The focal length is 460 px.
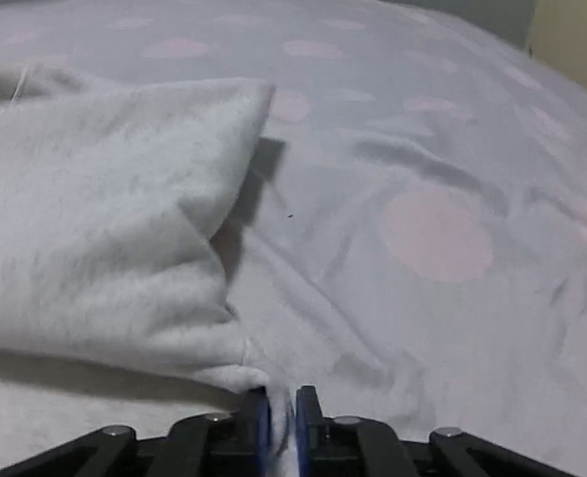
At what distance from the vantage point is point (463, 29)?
0.83 metres

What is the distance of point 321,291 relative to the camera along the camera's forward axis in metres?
0.20

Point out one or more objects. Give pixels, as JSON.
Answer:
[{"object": "sweatshirt", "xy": [12, 216]}]

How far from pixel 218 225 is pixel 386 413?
10.8cm

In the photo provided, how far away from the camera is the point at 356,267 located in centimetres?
22.1

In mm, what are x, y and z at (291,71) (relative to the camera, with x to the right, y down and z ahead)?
(-2, -164, 436)

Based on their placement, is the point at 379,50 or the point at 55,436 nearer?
the point at 55,436

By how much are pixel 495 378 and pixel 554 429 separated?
3.5 cm

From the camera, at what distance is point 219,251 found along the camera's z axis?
0.21 m

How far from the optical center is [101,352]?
0.15 m

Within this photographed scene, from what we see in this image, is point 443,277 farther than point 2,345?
Yes

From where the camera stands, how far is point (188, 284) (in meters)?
0.16

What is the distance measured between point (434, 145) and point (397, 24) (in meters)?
0.51

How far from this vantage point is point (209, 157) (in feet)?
0.71

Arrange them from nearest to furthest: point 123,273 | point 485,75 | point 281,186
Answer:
1. point 123,273
2. point 281,186
3. point 485,75

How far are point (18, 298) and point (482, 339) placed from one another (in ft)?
0.63

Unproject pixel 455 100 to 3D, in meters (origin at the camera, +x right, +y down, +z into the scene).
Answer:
(0.161, -0.140, 0.431)

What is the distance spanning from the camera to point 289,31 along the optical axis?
1.896 ft
